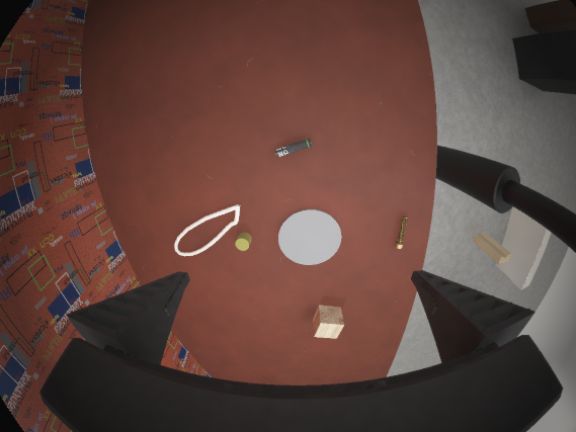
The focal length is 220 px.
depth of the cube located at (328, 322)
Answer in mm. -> approximately 329 millimeters
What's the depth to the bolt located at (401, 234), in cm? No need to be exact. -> approximately 29 centimeters
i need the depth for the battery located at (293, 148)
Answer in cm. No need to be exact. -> approximately 25 centimeters
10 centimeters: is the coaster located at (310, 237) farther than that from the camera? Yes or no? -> yes
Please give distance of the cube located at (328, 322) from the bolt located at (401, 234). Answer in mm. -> approximately 187 millimeters
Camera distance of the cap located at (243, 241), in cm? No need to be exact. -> approximately 29 centimeters
